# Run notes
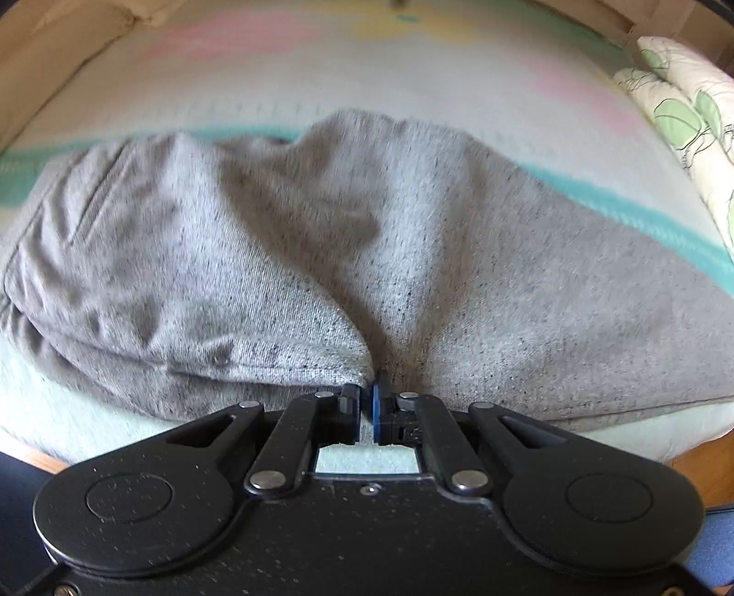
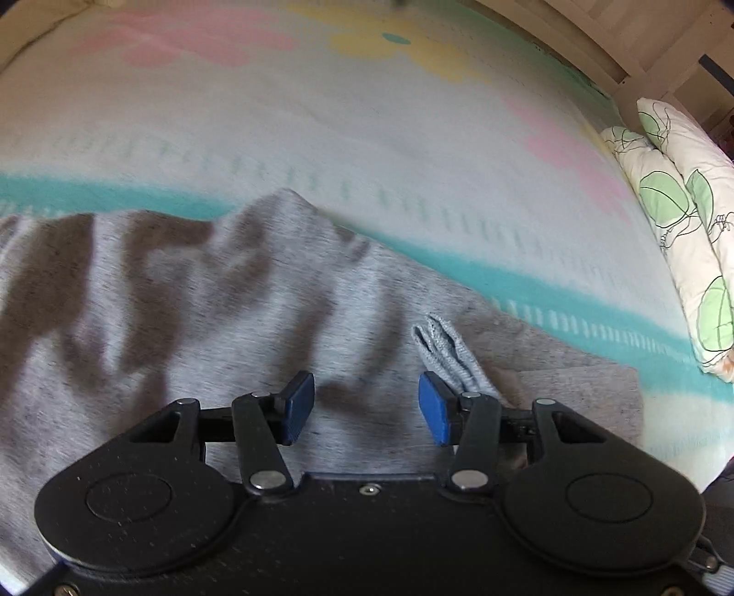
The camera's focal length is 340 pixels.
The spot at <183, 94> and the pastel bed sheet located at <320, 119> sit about 12.9 cm from each other.
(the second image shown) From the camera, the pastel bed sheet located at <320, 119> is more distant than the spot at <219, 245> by 9.7 cm.
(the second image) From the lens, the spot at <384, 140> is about 28.4 cm away.
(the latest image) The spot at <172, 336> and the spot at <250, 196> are 10.8 cm apart.
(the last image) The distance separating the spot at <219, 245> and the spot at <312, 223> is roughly 5.4 cm.
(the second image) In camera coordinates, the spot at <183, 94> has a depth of 22.2 cm.
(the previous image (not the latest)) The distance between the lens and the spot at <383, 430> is 10.3 cm.
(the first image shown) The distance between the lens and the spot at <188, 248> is 18.5 cm.
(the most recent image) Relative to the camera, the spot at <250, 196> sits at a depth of 20.6 cm.
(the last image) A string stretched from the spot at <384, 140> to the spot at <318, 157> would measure 7.5 cm.
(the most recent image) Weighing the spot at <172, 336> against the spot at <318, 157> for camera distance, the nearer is the spot at <172, 336>.
